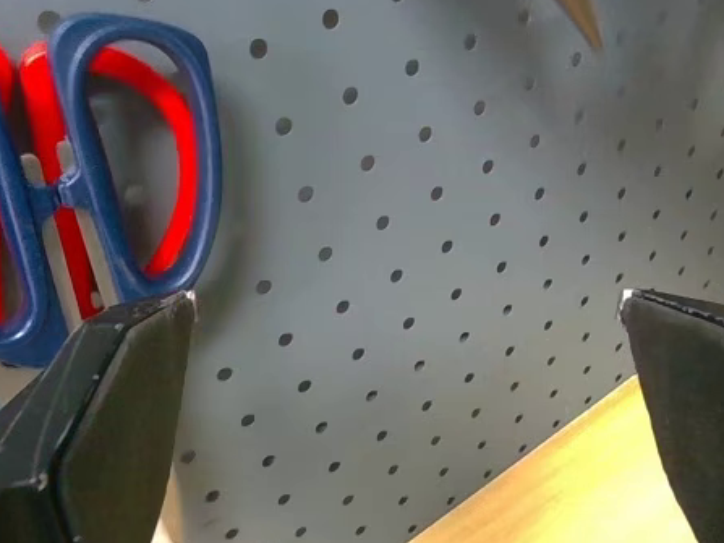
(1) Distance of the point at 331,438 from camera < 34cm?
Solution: yes
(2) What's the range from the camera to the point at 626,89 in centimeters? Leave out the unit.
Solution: 26.7
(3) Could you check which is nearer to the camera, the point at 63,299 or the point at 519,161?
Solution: point at 63,299
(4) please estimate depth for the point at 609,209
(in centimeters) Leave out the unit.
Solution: 29.4
